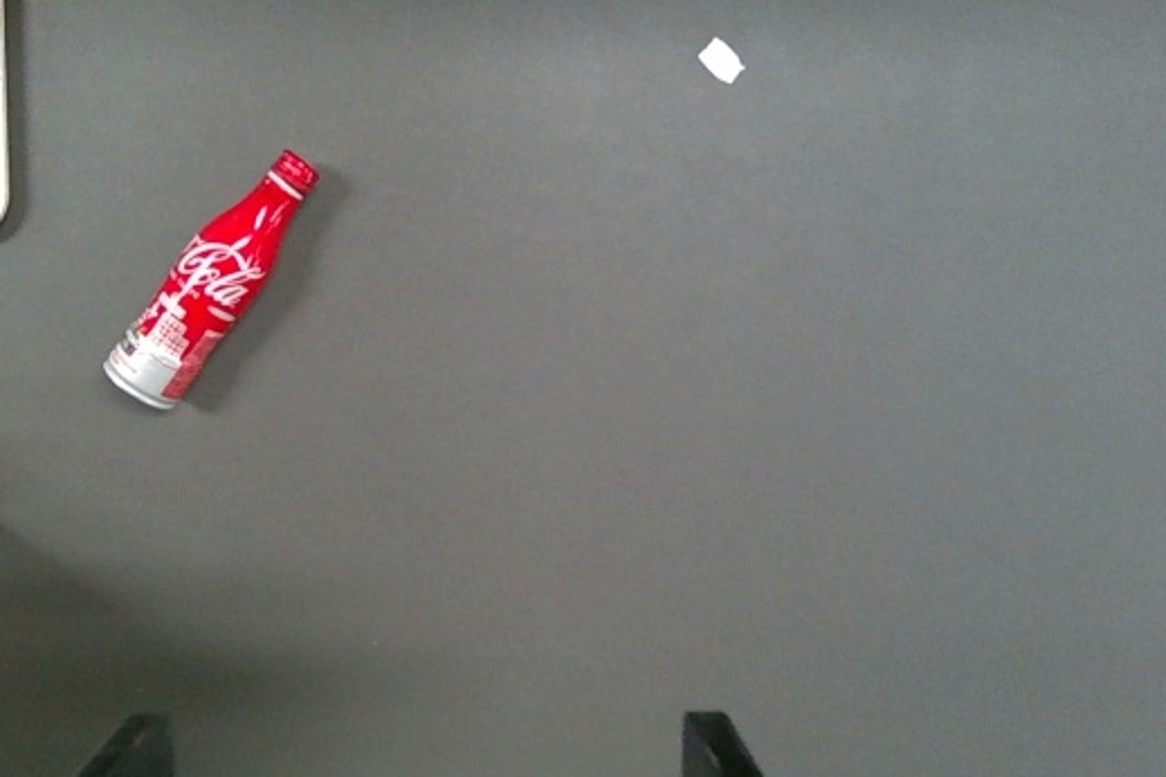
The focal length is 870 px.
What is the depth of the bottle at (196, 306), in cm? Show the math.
Actual size: about 18.7 cm
Edges: (132, 397), (301, 158)
Size in the image = sqrt((301 - 132)^2 + (397 - 158)^2) = 293 px
Depth = focal length * actual size / size in the image = 870 * 18.7 / 293 = 55.5 cm
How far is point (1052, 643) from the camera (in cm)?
64.6
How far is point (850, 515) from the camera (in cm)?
62.6
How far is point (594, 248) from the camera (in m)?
0.59
